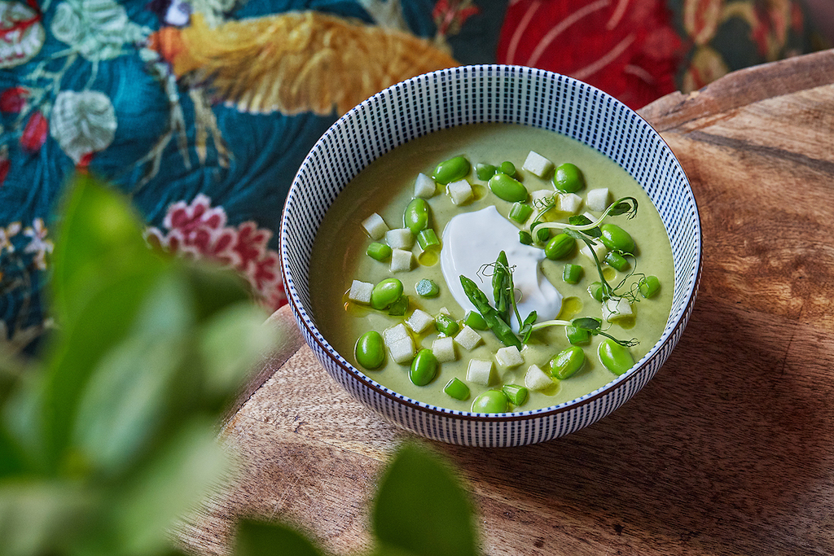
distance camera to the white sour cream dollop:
46 cm
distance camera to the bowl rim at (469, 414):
40 cm
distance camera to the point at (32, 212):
69 cm
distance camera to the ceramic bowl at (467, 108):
49 cm
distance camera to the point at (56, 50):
72 cm
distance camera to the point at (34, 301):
69 cm
